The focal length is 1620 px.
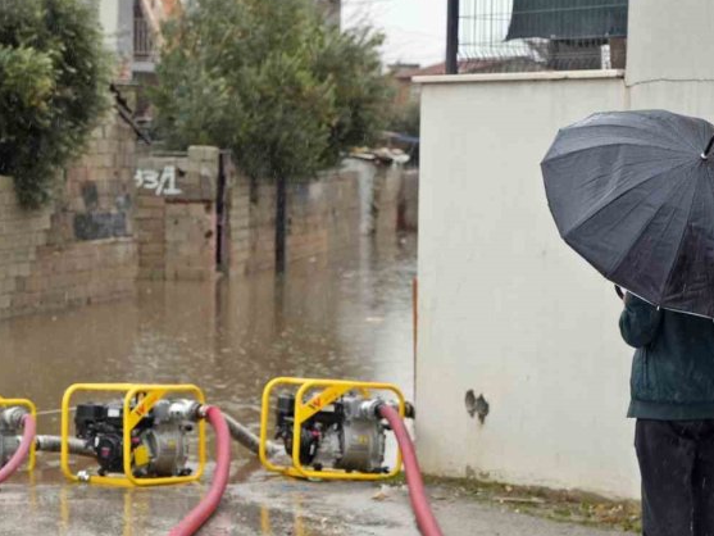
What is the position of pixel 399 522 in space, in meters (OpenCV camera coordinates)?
(0.21, 1.26, 8.01)

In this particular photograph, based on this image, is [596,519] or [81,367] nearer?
[596,519]

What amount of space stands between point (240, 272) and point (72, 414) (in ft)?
59.0

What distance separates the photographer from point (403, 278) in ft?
110

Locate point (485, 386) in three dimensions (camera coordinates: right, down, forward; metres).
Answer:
(0.71, 0.66, 8.96)

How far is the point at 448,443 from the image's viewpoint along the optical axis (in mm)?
9206

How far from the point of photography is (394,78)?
42768 millimetres

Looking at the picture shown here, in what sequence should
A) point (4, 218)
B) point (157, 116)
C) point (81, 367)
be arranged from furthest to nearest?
point (157, 116) > point (4, 218) > point (81, 367)

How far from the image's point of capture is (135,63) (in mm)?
44953

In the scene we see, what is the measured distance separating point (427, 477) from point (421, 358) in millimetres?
687

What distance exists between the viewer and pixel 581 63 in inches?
351

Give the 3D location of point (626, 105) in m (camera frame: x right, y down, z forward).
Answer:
(1.35, -0.82, 8.20)

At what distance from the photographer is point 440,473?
9265 mm

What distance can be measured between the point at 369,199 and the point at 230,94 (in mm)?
13973

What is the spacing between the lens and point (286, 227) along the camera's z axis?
121 ft

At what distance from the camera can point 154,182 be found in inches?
1249

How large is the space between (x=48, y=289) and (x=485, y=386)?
17603 millimetres

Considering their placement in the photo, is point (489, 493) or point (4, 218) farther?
point (4, 218)

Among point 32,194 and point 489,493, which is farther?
point 32,194

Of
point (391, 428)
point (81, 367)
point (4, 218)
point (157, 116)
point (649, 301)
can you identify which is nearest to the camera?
point (649, 301)

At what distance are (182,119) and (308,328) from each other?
39.0 ft

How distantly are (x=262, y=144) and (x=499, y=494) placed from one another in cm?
2627

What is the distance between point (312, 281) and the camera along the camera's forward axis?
32518mm
